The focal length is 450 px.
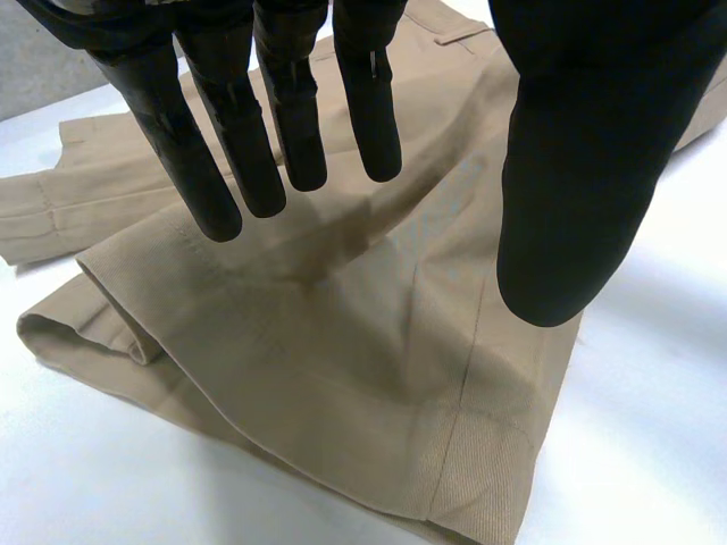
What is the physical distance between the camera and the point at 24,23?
603 mm

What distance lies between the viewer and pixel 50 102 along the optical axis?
0.652 meters

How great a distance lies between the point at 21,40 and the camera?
60.8 cm

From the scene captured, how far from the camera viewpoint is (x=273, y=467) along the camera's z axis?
266 mm

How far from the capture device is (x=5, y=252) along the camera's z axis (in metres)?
0.376

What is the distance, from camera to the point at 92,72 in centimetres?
67.2

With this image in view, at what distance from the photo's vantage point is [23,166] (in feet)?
1.676
